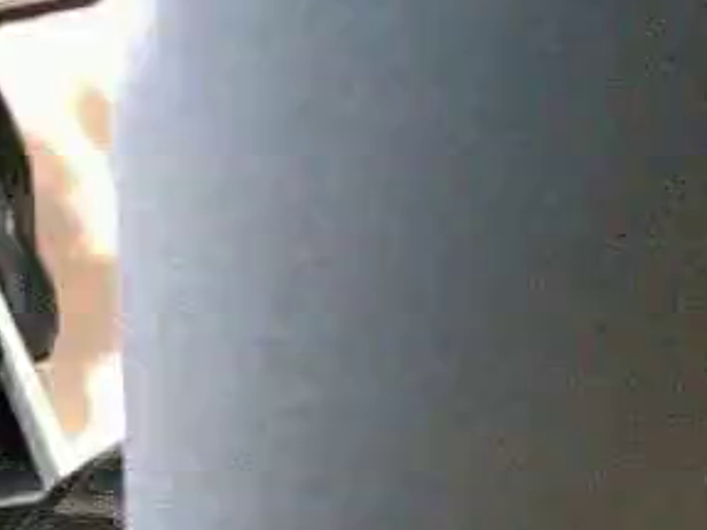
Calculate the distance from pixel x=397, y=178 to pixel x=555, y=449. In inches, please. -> 0.6 in
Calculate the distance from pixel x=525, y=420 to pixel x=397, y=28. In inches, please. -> 0.7 in
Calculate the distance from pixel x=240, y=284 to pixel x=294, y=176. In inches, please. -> 0.3 in
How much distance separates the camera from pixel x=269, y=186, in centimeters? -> 4.5 cm
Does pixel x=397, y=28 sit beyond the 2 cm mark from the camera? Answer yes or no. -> yes
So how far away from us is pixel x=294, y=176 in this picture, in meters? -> 0.044 m
